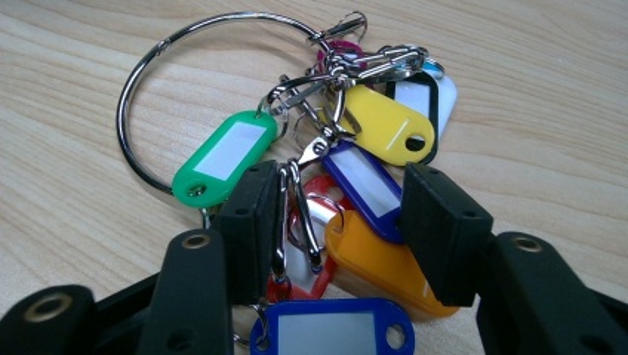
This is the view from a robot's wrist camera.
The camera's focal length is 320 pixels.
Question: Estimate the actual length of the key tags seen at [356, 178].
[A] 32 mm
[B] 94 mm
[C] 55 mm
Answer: A

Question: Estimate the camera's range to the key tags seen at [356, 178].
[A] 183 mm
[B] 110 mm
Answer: B

